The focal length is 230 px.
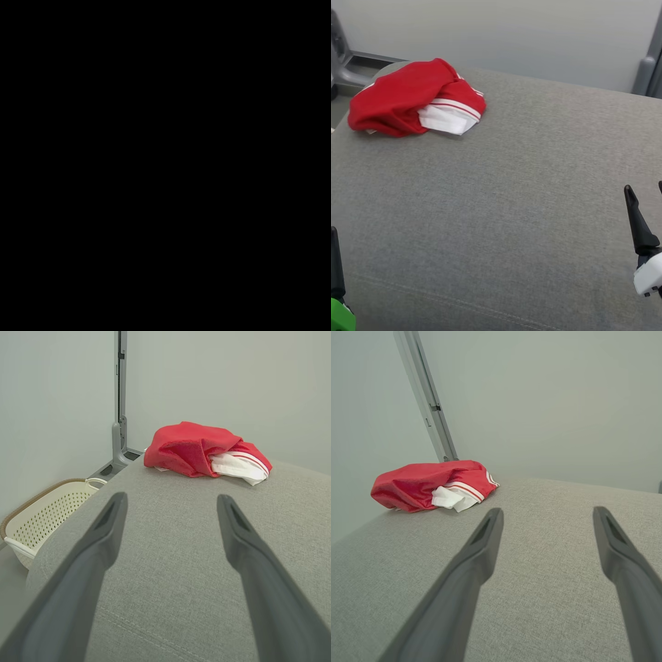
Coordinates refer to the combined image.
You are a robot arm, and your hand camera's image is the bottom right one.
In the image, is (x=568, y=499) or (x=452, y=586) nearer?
(x=452, y=586)

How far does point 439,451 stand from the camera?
1.135 metres

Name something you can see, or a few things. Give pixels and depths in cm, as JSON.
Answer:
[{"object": "garment", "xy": [416, 485], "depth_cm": 50.7}]

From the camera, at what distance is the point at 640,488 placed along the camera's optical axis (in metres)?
0.719

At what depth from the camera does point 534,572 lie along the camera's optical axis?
11.85 inches

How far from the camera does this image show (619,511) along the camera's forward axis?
1.204ft

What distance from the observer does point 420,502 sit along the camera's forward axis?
1.697ft

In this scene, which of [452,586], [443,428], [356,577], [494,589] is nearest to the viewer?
[452,586]

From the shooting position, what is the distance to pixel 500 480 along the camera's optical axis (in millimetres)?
580

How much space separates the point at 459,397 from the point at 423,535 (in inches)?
30.39

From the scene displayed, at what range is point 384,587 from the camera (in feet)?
1.188

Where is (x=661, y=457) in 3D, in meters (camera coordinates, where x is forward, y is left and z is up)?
(0.634, -0.519, 0.125)

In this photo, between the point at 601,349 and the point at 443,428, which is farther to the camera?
the point at 443,428

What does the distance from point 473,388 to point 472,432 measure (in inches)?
7.65

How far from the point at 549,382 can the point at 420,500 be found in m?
0.571

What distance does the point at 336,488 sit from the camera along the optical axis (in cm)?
81.7

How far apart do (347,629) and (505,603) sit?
0.214m

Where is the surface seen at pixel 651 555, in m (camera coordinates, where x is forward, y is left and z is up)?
(0.268, -0.203, -0.079)
